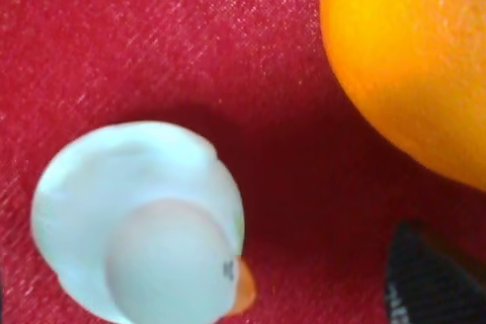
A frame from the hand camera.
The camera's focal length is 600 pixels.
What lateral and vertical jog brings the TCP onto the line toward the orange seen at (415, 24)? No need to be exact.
3 centimeters to the right and 5 centimeters up to line up with the orange seen at (415, 24).
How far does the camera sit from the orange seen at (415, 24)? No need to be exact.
9 centimeters, roughly.
